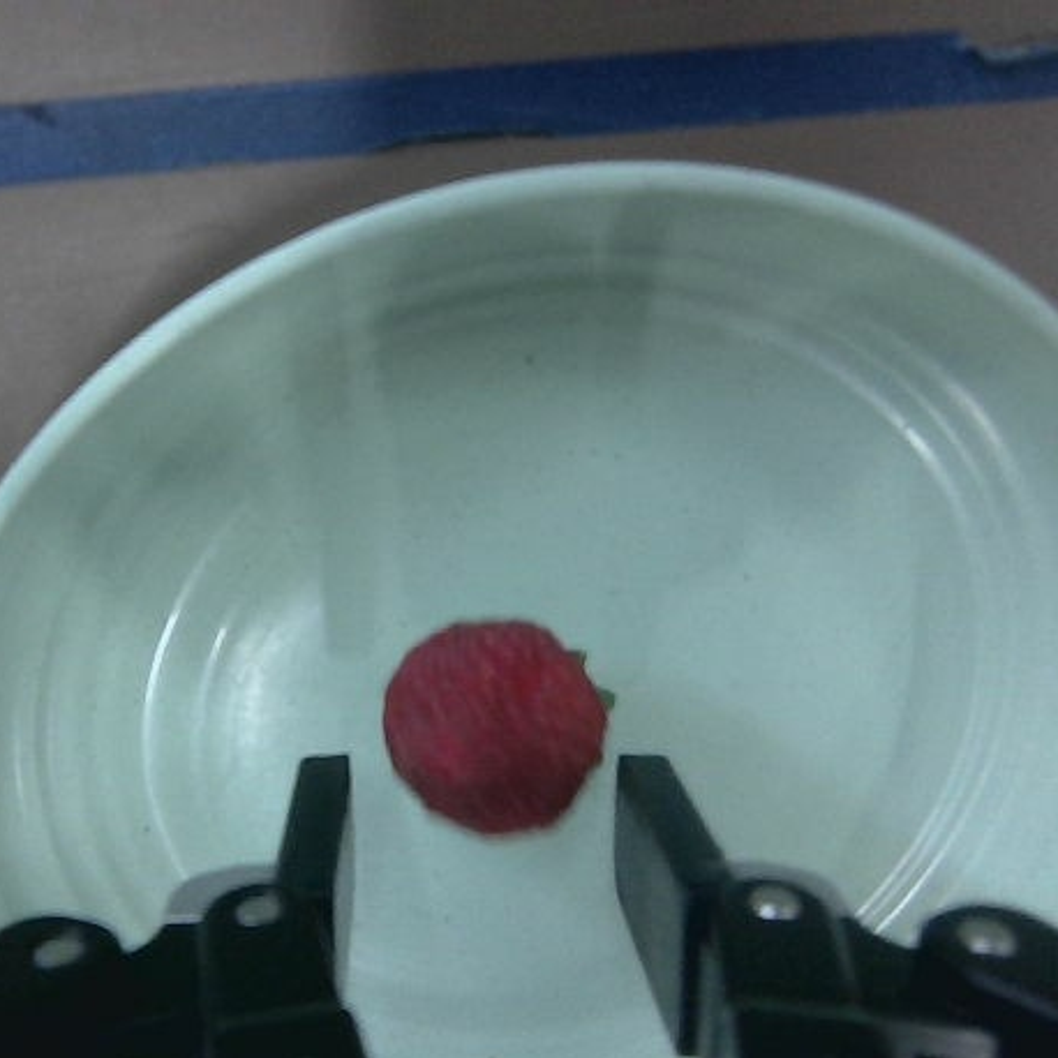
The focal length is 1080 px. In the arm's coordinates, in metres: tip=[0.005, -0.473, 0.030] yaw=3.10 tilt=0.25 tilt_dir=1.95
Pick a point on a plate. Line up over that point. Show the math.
Plate: pixel (712, 421)
Spot straight below the gripper: (487, 808)
Error right in the image ~ 0.036 m
Error up in the image ~ 0.052 m
Image right, in the arm's axes = (cos(yaw), sin(yaw)) = (cos(3.10), sin(3.10)) = (-0.999, 0.042)
Image up, in the arm's axes = (-sin(yaw), cos(yaw)) = (-0.042, -0.999)
Move = error right * image right + error up * image up = 0.036 * (-0.999, 0.042) + 0.052 * (-0.042, -0.999) = (-0.038, -0.050) m
Target = tip + move = (0.005, -0.473) + (-0.038, -0.050) = (-0.033, -0.523) m
Distance to move = sqrt((-0.038)**2 + (-0.050)**2) = 0.063 m
Lined up already (within 0.02 m)? 0.063 >= 0.02, so no
